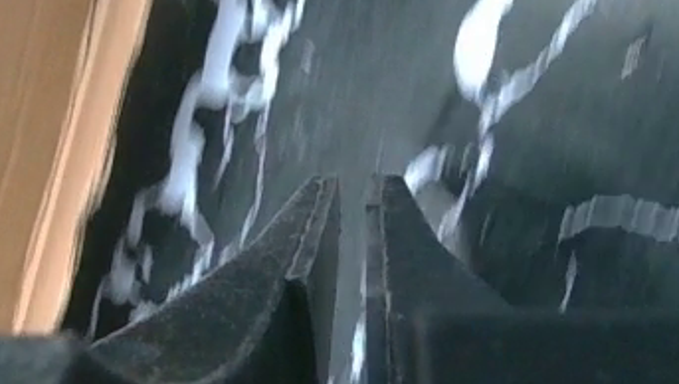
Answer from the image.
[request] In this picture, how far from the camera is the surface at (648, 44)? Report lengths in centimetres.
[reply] 15.7
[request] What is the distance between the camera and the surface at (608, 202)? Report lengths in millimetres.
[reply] 166
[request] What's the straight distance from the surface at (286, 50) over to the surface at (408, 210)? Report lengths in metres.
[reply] 0.078
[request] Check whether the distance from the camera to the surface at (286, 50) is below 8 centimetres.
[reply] no
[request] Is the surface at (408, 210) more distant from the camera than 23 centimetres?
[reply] no
